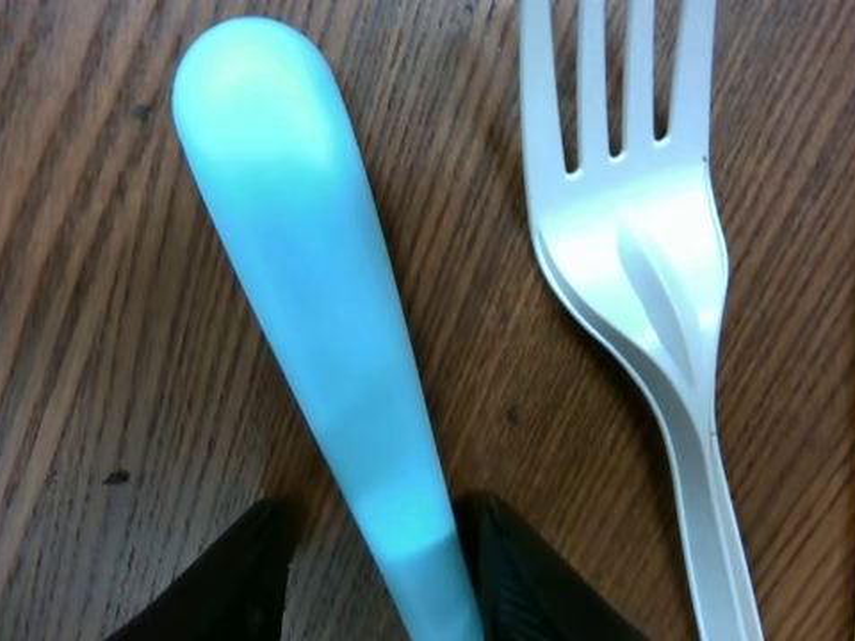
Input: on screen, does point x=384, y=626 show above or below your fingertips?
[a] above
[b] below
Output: b
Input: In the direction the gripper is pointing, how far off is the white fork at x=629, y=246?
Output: 1.2 cm.
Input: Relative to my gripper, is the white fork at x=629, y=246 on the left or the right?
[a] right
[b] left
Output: a
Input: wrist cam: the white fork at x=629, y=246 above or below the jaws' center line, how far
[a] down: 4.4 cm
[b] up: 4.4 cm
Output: b
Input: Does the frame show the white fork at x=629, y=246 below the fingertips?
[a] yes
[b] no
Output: b
